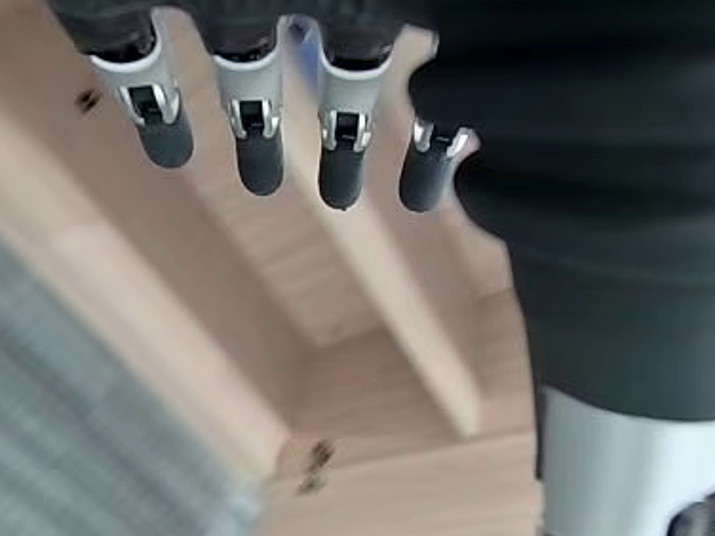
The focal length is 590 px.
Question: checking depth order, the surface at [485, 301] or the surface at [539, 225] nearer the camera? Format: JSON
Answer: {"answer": "surface at [539, 225]"}

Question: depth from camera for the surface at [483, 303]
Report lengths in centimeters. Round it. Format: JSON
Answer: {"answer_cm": 104}

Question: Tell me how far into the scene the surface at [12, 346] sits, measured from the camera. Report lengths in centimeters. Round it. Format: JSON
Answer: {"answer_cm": 73}

